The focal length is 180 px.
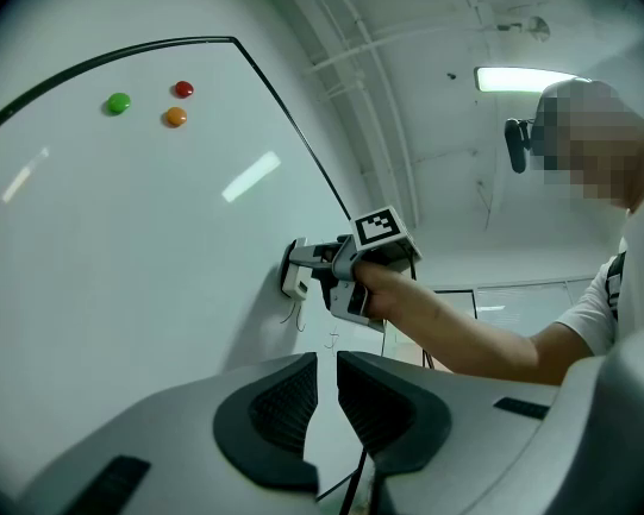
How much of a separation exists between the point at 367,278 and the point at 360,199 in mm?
1905

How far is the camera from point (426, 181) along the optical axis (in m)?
1.977

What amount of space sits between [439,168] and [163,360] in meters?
2.546

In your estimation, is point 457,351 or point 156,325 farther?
point 457,351

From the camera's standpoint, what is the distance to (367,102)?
1168 millimetres

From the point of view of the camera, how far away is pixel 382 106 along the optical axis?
142.7 cm

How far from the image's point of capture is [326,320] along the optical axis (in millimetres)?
398

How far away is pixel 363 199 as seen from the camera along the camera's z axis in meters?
2.081

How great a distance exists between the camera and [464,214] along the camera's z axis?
2147mm

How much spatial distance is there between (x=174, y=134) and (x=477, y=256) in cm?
265.3

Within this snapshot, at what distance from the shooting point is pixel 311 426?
294 mm

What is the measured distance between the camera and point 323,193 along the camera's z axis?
455 mm

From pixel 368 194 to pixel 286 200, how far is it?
2.175m

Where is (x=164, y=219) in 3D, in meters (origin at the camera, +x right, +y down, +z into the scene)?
(-0.170, -0.043, 0.157)

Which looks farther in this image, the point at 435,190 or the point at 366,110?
the point at 435,190

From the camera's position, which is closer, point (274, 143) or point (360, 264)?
point (360, 264)

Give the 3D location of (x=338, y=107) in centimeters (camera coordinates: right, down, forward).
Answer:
(17.1, -152.6, 154.1)

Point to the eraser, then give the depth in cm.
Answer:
[294,270], 29.6 cm
